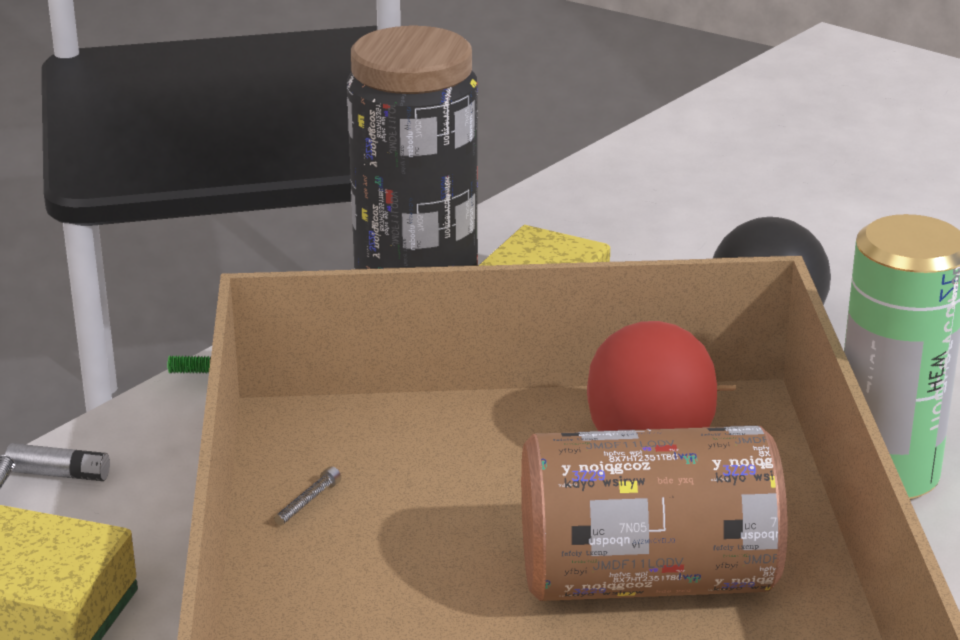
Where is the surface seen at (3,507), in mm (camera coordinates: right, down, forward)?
(-216, 85, 864)

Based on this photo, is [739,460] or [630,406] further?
[630,406]

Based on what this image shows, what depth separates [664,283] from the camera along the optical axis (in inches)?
38.78

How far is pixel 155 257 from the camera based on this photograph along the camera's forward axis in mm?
2755

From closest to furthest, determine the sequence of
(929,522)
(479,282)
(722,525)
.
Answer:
(722,525), (929,522), (479,282)

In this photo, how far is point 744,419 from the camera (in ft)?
3.23

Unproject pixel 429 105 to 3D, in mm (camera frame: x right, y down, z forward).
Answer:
(-27, -116, 1025)

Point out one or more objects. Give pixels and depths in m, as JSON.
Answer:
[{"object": "bolt", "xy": [309, 494], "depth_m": 0.916}, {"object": "jar", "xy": [413, 149], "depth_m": 1.036}]

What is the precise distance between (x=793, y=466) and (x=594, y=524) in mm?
173

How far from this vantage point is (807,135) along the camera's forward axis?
130.0 centimetres

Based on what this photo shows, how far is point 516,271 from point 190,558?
0.28 meters

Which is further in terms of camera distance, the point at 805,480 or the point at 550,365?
the point at 550,365

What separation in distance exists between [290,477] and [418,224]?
18.7 centimetres

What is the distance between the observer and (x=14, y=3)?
3663 millimetres

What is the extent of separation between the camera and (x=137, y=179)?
6.297ft

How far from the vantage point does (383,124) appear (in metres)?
1.03

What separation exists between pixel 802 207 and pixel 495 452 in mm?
344

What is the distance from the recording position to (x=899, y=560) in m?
0.80
